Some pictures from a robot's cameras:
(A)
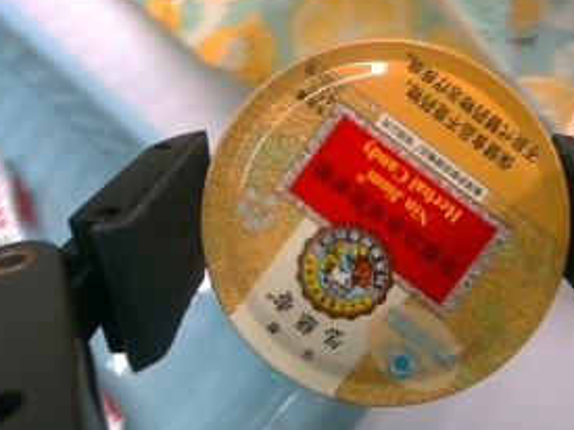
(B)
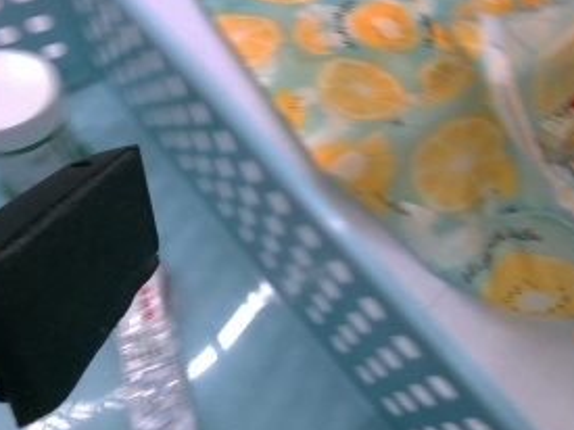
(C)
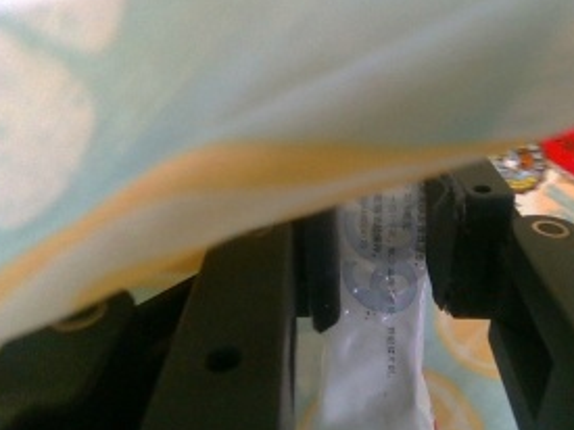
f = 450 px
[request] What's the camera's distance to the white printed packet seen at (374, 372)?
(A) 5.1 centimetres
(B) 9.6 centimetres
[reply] B
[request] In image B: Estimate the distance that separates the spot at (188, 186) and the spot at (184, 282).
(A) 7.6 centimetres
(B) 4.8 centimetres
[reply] B
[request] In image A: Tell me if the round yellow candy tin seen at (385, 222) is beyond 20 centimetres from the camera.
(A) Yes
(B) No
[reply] B
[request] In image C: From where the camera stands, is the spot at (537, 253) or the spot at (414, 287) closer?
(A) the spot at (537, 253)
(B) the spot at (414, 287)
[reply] A
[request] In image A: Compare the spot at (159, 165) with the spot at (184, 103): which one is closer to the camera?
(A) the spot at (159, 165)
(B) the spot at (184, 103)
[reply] A
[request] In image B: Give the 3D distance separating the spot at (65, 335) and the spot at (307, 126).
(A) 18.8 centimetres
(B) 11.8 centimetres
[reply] A
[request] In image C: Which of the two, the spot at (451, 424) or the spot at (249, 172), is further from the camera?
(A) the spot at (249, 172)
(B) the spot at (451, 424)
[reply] B
